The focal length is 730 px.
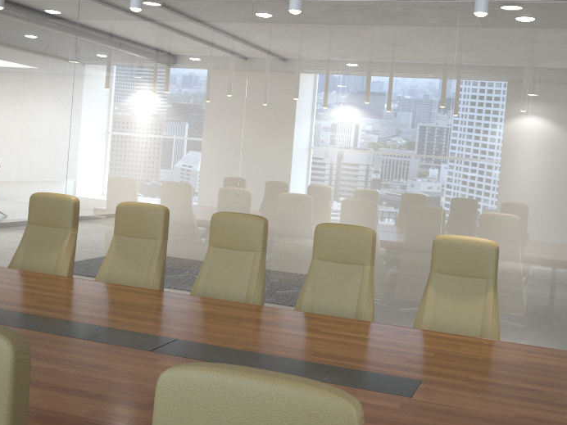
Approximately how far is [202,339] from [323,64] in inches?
149

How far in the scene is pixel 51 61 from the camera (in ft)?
25.8

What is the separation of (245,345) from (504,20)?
4.06 m

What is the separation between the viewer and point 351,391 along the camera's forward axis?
119 inches

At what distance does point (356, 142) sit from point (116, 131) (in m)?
2.57

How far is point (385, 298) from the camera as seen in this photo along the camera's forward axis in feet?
21.9

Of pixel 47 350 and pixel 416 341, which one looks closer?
pixel 47 350

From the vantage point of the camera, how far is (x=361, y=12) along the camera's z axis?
6.64 m

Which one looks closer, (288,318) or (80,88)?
(288,318)

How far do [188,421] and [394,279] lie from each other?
5.30 m

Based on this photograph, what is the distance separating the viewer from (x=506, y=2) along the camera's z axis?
6.18m

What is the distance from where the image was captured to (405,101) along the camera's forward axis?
6537 mm

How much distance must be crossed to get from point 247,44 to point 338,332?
12.7ft

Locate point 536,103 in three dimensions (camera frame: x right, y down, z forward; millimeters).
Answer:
(2180, -938, 6135)

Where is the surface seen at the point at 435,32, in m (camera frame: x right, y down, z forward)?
(1.37, -1.62, 6.41)

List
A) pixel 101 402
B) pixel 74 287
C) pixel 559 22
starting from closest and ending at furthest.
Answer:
pixel 101 402
pixel 74 287
pixel 559 22

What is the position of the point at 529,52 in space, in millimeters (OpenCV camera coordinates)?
(2129, -1380, 6133)

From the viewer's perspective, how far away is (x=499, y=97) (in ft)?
20.5

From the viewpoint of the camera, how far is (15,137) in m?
8.07

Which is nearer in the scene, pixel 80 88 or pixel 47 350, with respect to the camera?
pixel 47 350

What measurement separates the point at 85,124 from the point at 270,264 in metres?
2.52

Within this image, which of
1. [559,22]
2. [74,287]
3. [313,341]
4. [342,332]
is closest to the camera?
[313,341]

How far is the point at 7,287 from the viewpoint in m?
4.62
